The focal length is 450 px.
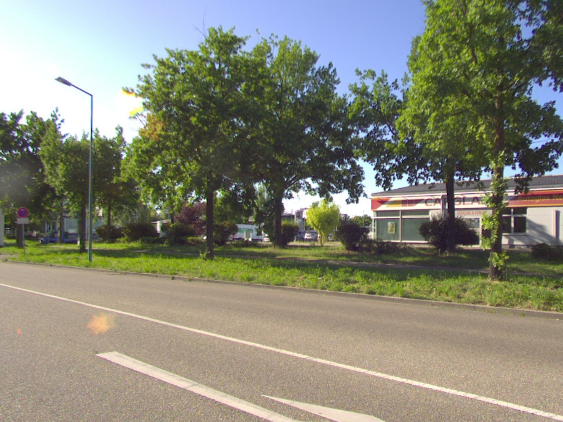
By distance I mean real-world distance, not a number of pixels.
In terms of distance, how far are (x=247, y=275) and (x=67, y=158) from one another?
1873 centimetres

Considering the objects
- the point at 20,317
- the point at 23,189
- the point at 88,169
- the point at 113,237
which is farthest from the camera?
the point at 113,237

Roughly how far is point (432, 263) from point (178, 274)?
10517 millimetres

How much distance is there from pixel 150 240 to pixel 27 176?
10729 mm

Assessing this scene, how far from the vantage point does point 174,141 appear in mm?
17151

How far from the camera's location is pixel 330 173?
28703 millimetres

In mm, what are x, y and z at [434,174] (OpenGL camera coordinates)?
(7204, 1686, -20806)

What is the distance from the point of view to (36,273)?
782 inches

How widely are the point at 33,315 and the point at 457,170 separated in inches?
692

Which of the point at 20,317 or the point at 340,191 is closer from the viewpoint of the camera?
the point at 20,317

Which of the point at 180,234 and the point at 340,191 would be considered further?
the point at 180,234

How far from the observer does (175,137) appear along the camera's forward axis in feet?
62.0

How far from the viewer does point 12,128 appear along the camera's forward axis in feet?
114

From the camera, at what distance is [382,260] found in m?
20.9

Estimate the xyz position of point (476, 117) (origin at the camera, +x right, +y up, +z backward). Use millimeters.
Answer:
(4812, 2255, -10853)

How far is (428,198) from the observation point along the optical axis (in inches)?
1313

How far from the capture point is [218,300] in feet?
36.8

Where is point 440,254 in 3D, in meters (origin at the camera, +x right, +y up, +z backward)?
(7.60, -2.01, -20.98)

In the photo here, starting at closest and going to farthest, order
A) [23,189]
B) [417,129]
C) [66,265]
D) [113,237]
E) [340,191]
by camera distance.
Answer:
[417,129] < [66,265] < [340,191] < [23,189] < [113,237]

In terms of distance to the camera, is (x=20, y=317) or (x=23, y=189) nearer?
(x=20, y=317)

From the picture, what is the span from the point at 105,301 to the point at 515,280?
10.3 meters

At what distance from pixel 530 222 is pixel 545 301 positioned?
22.2 m

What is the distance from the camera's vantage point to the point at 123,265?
21.4 m
